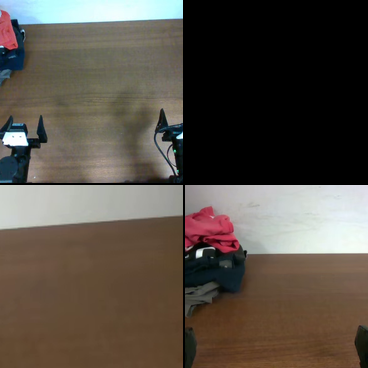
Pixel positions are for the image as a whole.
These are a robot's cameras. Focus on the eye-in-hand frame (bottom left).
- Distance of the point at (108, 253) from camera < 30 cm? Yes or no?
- no
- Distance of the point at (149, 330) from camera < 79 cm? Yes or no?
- yes
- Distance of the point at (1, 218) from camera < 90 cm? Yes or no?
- yes
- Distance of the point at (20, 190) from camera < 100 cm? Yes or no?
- yes
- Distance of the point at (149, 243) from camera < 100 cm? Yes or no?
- yes
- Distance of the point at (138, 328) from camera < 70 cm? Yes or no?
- yes
